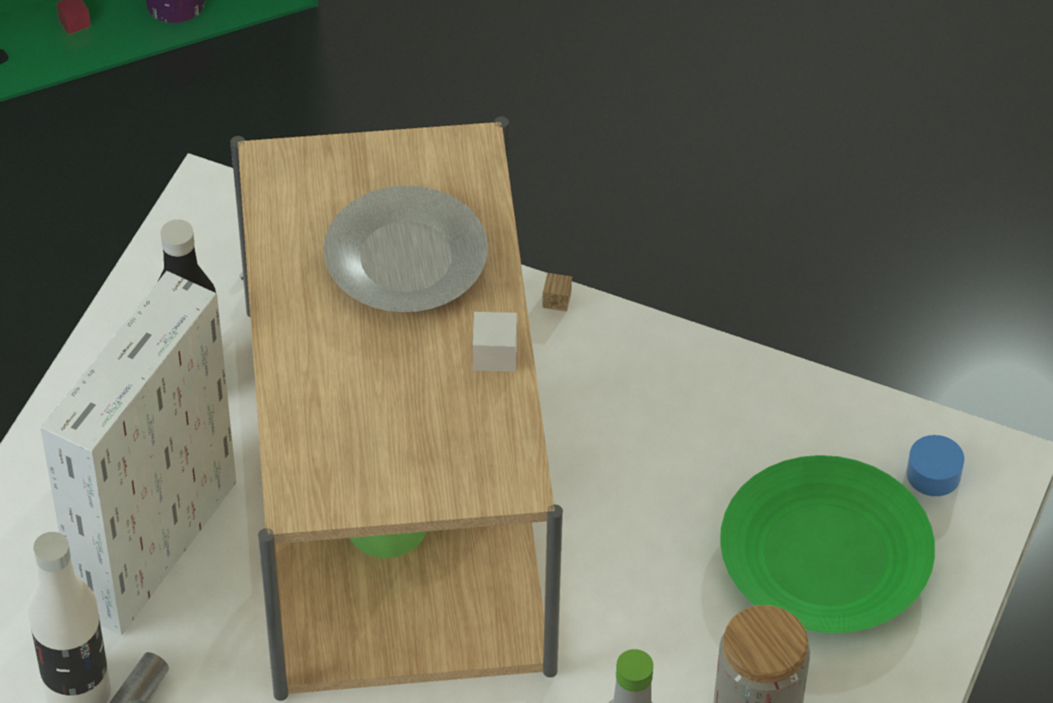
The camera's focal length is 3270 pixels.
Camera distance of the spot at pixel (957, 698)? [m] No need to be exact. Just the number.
3.0
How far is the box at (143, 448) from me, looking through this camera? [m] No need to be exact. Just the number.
2.9
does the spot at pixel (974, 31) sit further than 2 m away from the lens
yes
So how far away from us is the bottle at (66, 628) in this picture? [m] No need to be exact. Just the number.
2.8
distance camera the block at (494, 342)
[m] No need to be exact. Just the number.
2.8
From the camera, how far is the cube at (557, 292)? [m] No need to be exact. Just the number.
3.2
